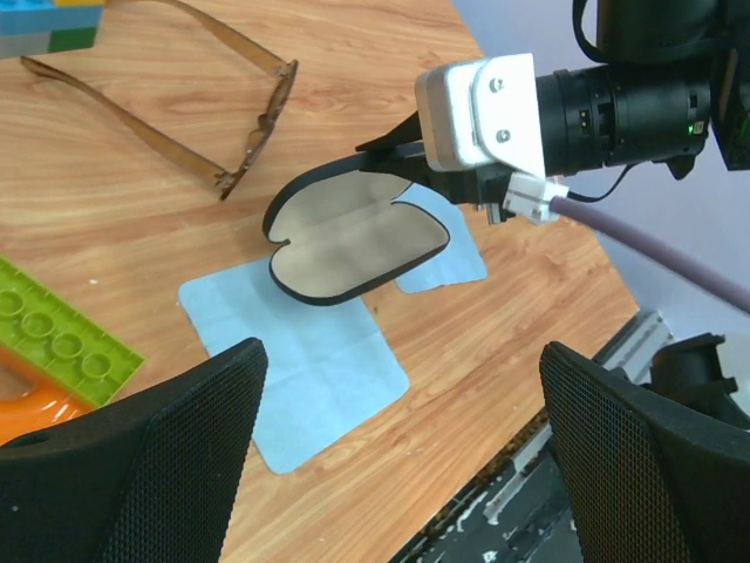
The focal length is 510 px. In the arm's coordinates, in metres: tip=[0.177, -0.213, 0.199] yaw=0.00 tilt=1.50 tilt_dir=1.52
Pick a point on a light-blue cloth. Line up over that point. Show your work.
Light-blue cloth: at (336, 378)
Going straight down, the gripper lands at: (193, 480)
Offset right in the image: about 0.082 m
Offset up in the image: about 0.085 m
Image right, in the arm's axes = (cos(yaw), sin(yaw)) = (cos(0.00), sin(0.00)) = (1.000, 0.000)
Image up, in the arm's axes = (-sin(yaw), cos(yaw)) = (0.000, 1.000)
Move = offset right * image right + offset up * image up = 0.082 * (1.000, 0.000) + 0.085 * (0.000, 1.000) = (0.082, 0.085) m
New position = tip + move = (0.177, -0.213) + (0.082, 0.085) = (0.259, -0.128) m
Distance to move = sqrt(0.082^2 + 0.085^2) = 0.118 m
Lined up to begin with (within 0.02 m)? 0.118 >= 0.02, so no
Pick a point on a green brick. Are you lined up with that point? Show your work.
Green brick: at (1, 304)
Going straight down, the gripper lands at: (193, 480)
Offset right in the image: about -0.114 m
Offset up in the image: about 0.055 m
Image right, in the arm's axes = (cos(yaw), sin(yaw)) = (cos(0.00), sin(0.00)) = (1.000, 0.000)
Image up, in the arm's axes = (-sin(yaw), cos(yaw)) = (0.000, 1.000)
Move = offset right * image right + offset up * image up = -0.114 * (1.000, 0.000) + 0.055 * (0.000, 1.000) = (-0.114, 0.055) m
New position = tip + move = (0.177, -0.213) + (-0.114, 0.055) = (0.063, -0.158) m
Distance to move = sqrt((-0.114)^2 + 0.055^2) = 0.127 m
Lined up (within 0.02 m)? 0.127 >= 0.02, so no
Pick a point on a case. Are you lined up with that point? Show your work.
Case: at (354, 237)
Going straight down, the gripper lands at: (193, 480)
Offset right in the image: about 0.061 m
Offset up in the image: about 0.176 m
Image right, in the arm's axes = (cos(yaw), sin(yaw)) = (cos(0.00), sin(0.00)) = (1.000, 0.000)
Image up, in the arm's axes = (-sin(yaw), cos(yaw)) = (0.000, 1.000)
Move = offset right * image right + offset up * image up = 0.061 * (1.000, 0.000) + 0.176 * (0.000, 1.000) = (0.061, 0.176) m
New position = tip + move = (0.177, -0.213) + (0.061, 0.176) = (0.238, -0.037) m
Distance to move = sqrt(0.061^2 + 0.176^2) = 0.186 m
Lined up (within 0.02 m)? 0.186 >= 0.02, so no
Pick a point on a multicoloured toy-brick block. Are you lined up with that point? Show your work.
Multicoloured toy-brick block: at (22, 28)
Going straight down, the gripper lands at: (193, 480)
Offset right in the image: about -0.174 m
Offset up in the image: about 0.230 m
Image right, in the arm's axes = (cos(yaw), sin(yaw)) = (cos(0.00), sin(0.00)) = (1.000, 0.000)
Image up, in the arm's axes = (-sin(yaw), cos(yaw)) = (0.000, 1.000)
Move = offset right * image right + offset up * image up = -0.174 * (1.000, 0.000) + 0.230 * (0.000, 1.000) = (-0.174, 0.230) m
New position = tip + move = (0.177, -0.213) + (-0.174, 0.230) = (0.003, 0.017) m
Distance to move = sqrt((-0.174)^2 + 0.230^2) = 0.288 m
Lined up (within 0.02 m)? 0.288 >= 0.02, so no
